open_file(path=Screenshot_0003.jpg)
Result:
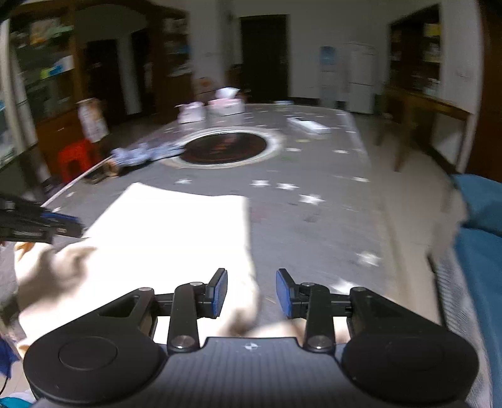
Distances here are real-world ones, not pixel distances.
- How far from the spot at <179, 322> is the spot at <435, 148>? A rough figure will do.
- 316 cm
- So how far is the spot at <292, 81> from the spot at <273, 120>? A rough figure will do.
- 429 cm
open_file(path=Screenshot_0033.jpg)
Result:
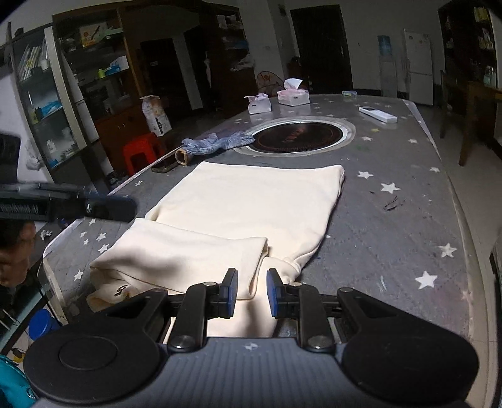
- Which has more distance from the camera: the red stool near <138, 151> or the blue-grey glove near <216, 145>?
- The red stool
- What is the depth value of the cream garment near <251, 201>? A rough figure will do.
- 33 cm
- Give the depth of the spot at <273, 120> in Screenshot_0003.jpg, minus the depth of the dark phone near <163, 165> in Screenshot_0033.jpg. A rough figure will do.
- 21 cm
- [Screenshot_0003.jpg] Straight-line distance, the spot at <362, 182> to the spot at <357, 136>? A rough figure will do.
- 30 cm
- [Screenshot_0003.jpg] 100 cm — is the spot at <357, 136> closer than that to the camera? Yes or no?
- Yes
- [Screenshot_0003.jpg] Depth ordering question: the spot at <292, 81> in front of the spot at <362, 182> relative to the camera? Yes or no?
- No
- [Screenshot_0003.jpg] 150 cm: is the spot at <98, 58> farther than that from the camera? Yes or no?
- Yes
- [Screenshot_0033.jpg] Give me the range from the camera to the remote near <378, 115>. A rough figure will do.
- 55 cm
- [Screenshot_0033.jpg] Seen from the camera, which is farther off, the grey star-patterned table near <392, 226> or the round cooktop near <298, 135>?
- The round cooktop
